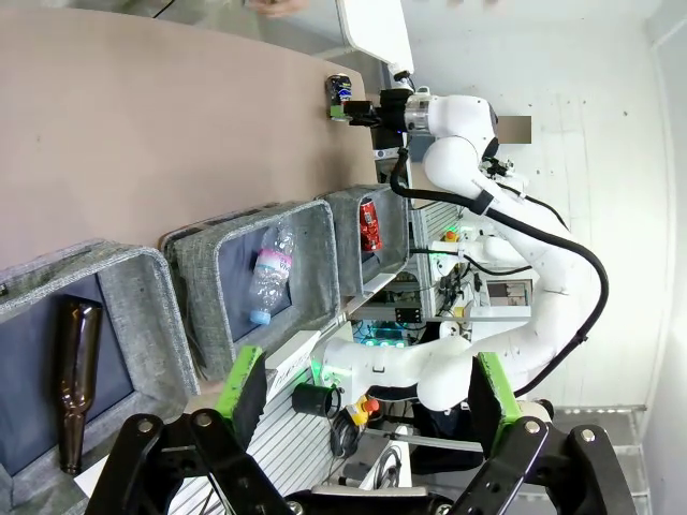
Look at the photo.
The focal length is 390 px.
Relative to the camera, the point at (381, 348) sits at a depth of 41.4 inches.
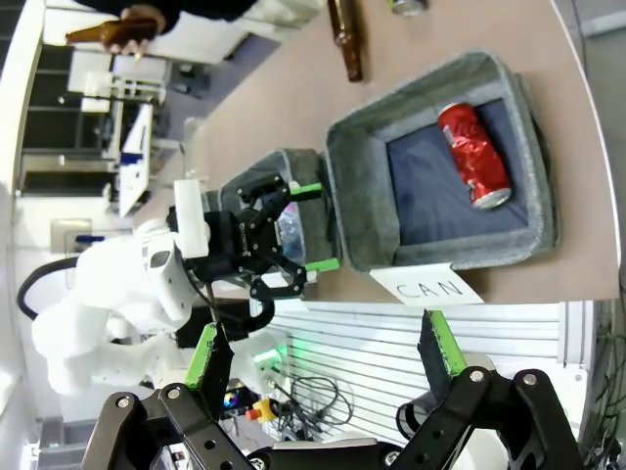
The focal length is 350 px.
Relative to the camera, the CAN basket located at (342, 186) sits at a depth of 20.4 inches.
